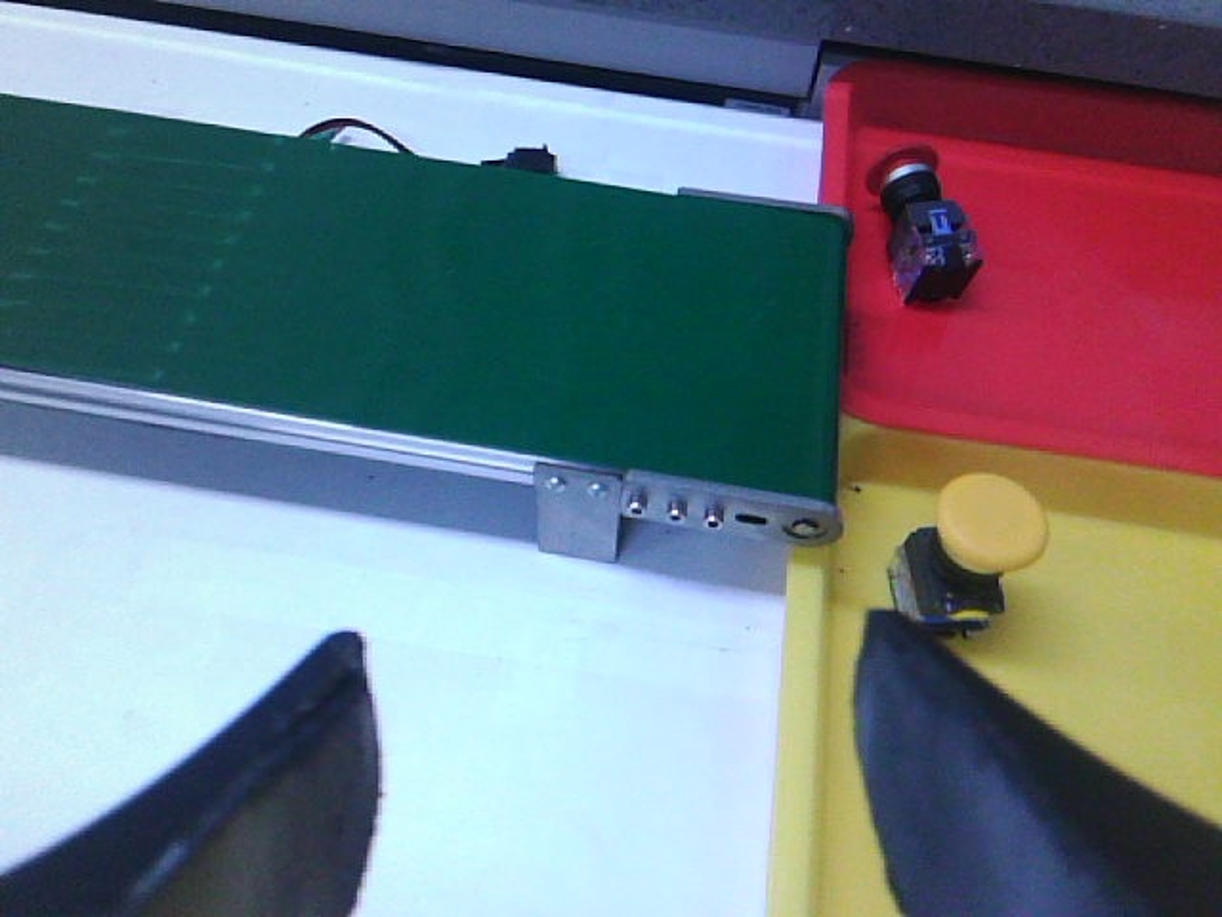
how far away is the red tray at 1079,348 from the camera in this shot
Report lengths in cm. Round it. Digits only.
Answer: 46
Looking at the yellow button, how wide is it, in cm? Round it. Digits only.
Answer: 4
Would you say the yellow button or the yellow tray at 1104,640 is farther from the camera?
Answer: yellow tray
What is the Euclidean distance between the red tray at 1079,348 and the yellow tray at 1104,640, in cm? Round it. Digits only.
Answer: 15
